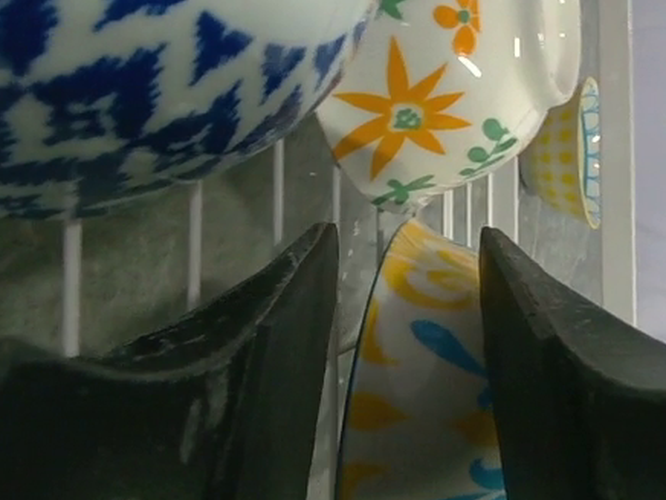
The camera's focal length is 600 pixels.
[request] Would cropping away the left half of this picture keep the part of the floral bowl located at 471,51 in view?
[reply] yes
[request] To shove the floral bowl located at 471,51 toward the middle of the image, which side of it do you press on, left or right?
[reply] right
